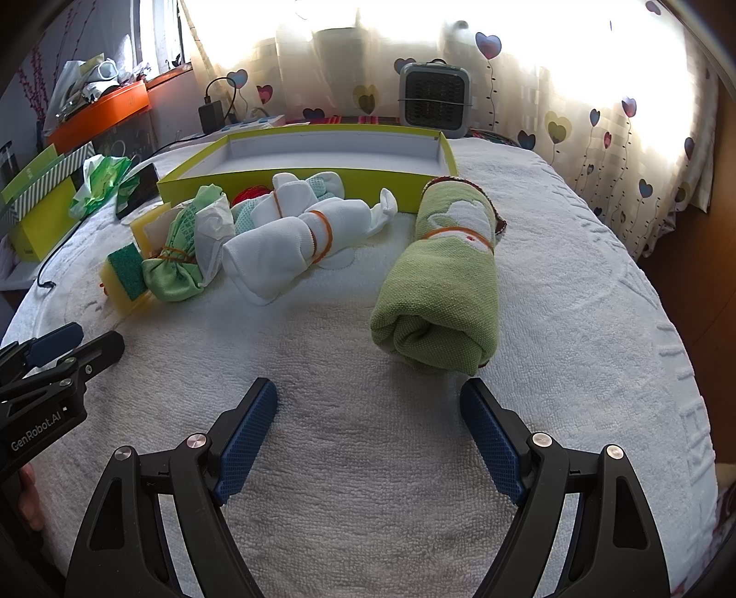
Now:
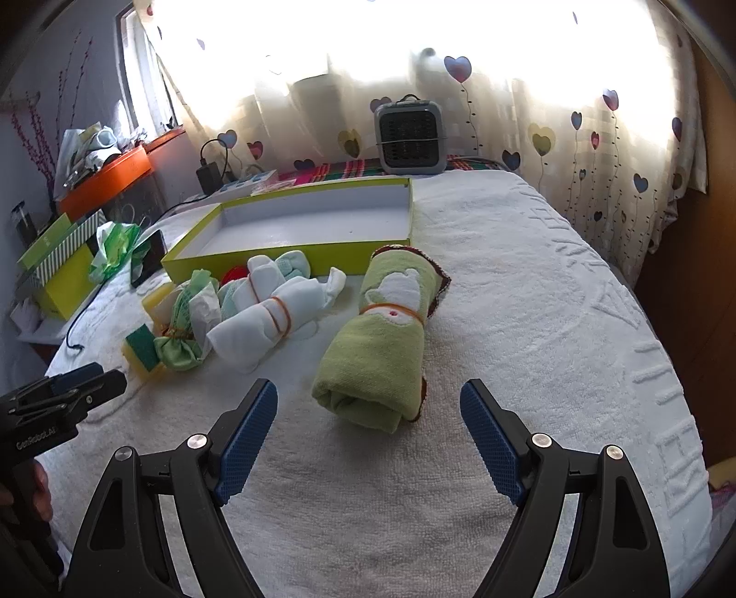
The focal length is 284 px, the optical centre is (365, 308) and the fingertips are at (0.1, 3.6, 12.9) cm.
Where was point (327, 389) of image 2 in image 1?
[402, 315]
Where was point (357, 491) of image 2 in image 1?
[423, 452]
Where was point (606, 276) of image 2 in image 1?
[626, 258]
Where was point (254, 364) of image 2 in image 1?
[275, 292]
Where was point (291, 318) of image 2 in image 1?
[333, 237]
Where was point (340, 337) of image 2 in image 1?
[411, 256]
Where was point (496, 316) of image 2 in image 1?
[540, 271]
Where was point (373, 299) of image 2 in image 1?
[441, 223]
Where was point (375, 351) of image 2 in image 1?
[461, 273]
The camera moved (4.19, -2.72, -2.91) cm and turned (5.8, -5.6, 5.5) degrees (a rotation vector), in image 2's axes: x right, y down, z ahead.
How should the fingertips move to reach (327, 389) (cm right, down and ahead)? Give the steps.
In image 1: (402, 315)
Lens distortion: small
With the camera's turn undone = (402, 315) rotated by (-5.8, 5.6, -5.5) degrees = (433, 339)
Parallax in x = 433 - 327 = 106 px
Pixels from centre = 433 - 365 = 68 px
Depth = (focal length * move right - pixels from centre * move ahead) / parallax = (284 * 4.19 - 68 * (-2.91)) / 106 = (1189.96 - (-197.88)) / 106 = 1387.84 / 106 = 13.1 cm
Right of the camera: about -1.8 cm
Down from the camera: about 3.9 cm
Offset = (right, down, depth) - fingertips = (-1.8, 3.9, 13.1) - (0.1, 3.6, 12.9) = (-1.9, 0.3, 0.2) cm
Between the fingers? yes
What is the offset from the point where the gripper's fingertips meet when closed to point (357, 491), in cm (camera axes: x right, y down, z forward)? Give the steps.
In image 1: (423, 452)
Lens distortion: too large to triangulate
Estimated depth: about 11.9 cm
Right of the camera: about -0.4 cm
Down from the camera: about 9.0 cm
Offset = (right, down, depth) - fingertips = (-0.4, 9.0, 11.9) - (0.1, 3.6, 12.9) = (-0.5, 5.4, -1.0) cm
Between the fingers? no
